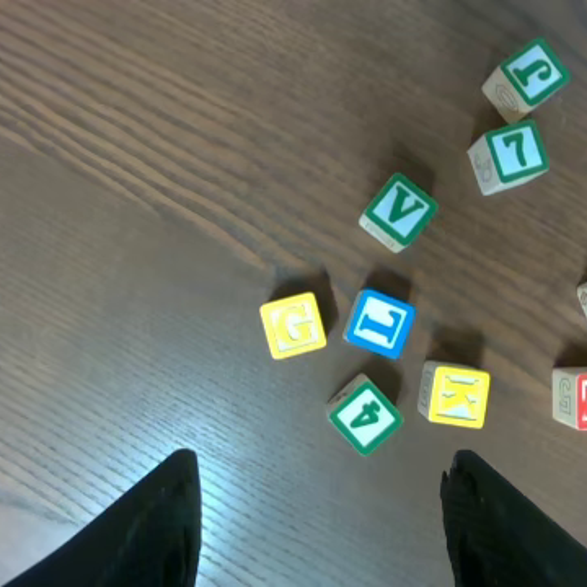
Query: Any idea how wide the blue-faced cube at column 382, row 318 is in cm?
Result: 3.2 cm
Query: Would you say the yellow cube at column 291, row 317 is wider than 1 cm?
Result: yes
